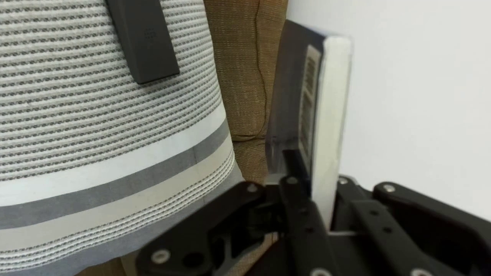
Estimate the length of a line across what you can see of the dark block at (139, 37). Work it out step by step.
Real size ≈ 4.4 cm
Opposite edges: (120, 43), (167, 29)
Size in the image = √((167 − 120)² + (43 − 29)²) = 49 px
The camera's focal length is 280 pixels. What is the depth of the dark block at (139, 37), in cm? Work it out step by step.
Depth = focal length × real size / size in the image = 280 × 4.4 / 49 = 25.1 cm
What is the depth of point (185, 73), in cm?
30.4
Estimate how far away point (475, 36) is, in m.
0.500
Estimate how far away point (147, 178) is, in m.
0.299
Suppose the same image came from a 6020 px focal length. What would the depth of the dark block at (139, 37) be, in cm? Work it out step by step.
Depth = focal length × real size / size in the image = 6020 × 4.4 / 49 = 540.6 cm
